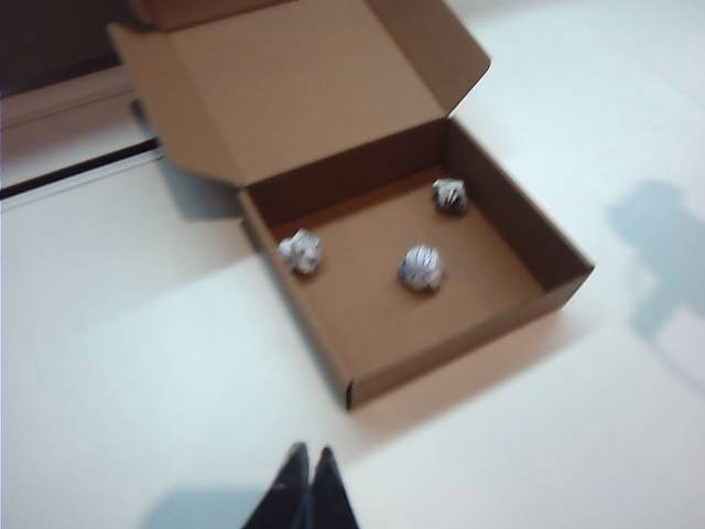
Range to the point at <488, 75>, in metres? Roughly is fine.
0.57 metres.

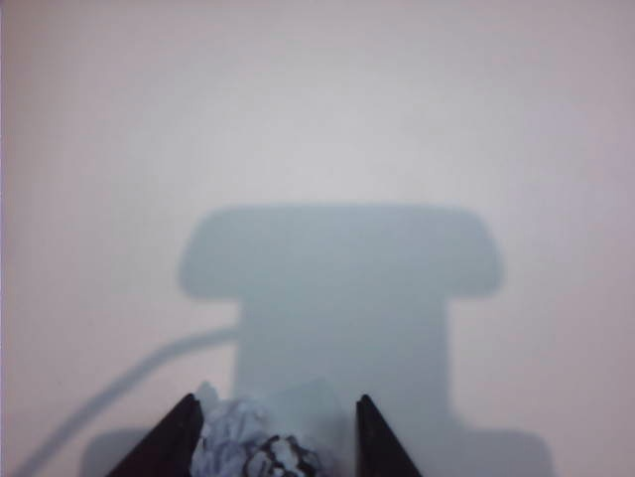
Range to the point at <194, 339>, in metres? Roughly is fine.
0.12 metres.

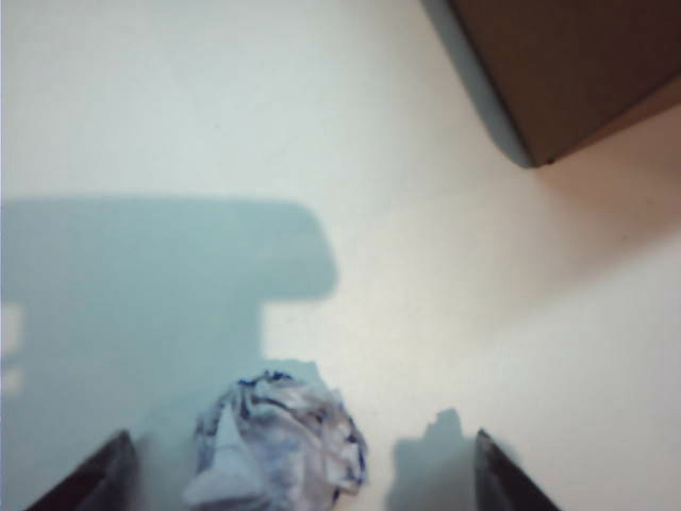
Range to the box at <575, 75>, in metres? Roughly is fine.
0.10 metres.

